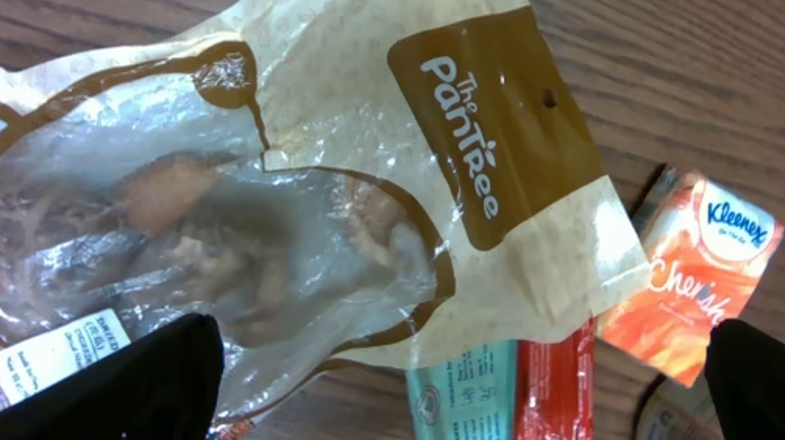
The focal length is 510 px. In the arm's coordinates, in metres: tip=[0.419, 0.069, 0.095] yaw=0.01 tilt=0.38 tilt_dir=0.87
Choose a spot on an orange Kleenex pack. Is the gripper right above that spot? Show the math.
Orange Kleenex pack: pixel (707, 267)
Going straight down, the gripper lands at: (414, 239)
Offset right in the picture ≈ 0.115 m
Offset up in the picture ≈ -0.021 m
Picture right, in the arm's axes = (cos(yaw), sin(yaw)) = (cos(0.01), sin(0.01)) = (1.000, 0.010)
Picture up, in the arm's axes = (-sin(yaw), cos(yaw)) = (-0.010, 1.000)
Move = offset right · picture right + offset up · picture up = 0.115 · (1.000, 0.010) + (-0.021) · (-0.010, 1.000) = (0.115, -0.020) m
Target = tip + move = (0.419, 0.069) + (0.115, -0.020) = (0.534, 0.049) m
Length of the move = √(0.115² + (-0.020)²) = 0.117 m
Lined up (within 0.02 m)? 0.117 ≥ 0.02, so no
